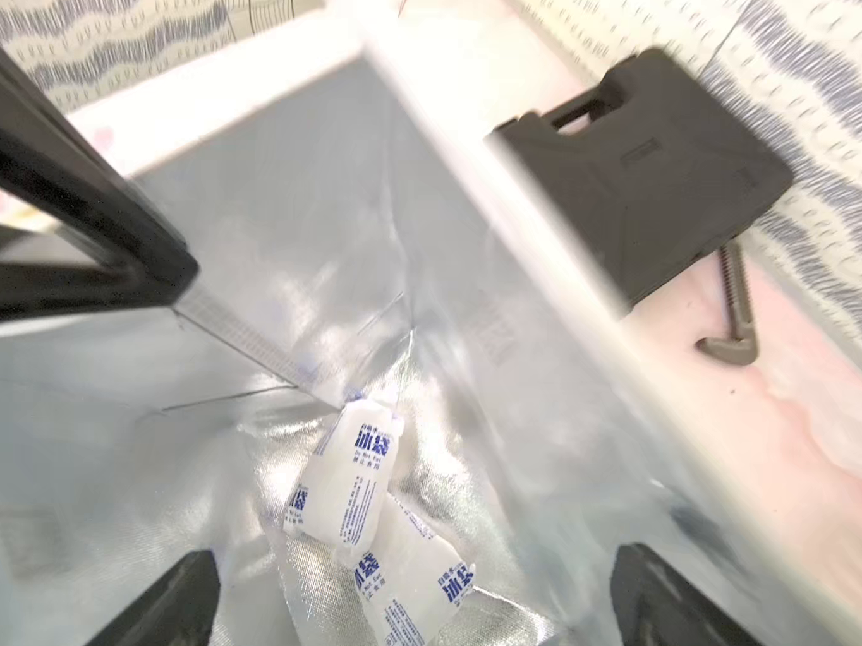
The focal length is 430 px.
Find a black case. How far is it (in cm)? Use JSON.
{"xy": [660, 182], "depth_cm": 36.7}
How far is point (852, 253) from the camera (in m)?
0.38
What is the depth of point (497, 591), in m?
0.32
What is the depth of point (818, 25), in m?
0.33
